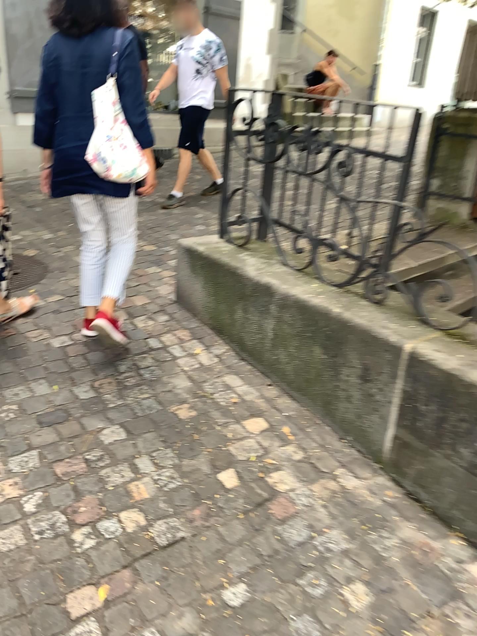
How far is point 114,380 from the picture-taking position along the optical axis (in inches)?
95.2

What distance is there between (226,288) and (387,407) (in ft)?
3.56

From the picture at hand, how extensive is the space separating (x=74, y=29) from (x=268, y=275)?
1.33 metres

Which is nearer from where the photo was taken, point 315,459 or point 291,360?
point 315,459

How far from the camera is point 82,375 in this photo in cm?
243

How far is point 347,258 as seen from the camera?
260 cm

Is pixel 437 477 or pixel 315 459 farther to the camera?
pixel 315 459

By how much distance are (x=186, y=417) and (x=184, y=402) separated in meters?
0.10

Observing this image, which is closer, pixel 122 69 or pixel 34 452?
pixel 34 452

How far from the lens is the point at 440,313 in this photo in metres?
2.06

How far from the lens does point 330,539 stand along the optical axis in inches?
68.9

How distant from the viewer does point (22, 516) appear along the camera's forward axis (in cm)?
168

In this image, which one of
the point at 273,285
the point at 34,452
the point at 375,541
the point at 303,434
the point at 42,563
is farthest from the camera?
the point at 273,285

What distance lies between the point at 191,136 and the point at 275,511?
3.75 m

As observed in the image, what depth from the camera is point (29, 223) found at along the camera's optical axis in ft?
13.9

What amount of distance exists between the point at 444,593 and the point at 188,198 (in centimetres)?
402

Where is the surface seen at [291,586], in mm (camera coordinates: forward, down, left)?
(1579, 822, -159)

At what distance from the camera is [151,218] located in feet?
14.7

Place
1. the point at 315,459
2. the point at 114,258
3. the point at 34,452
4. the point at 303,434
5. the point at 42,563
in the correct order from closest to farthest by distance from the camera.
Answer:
the point at 42,563, the point at 34,452, the point at 315,459, the point at 303,434, the point at 114,258

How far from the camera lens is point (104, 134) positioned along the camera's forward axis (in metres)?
2.17

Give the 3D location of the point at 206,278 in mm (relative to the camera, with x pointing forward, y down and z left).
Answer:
(2893, -179, 172)

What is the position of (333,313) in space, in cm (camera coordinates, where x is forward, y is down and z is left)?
(214, 1, -39)

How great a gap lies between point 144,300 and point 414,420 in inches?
69.4
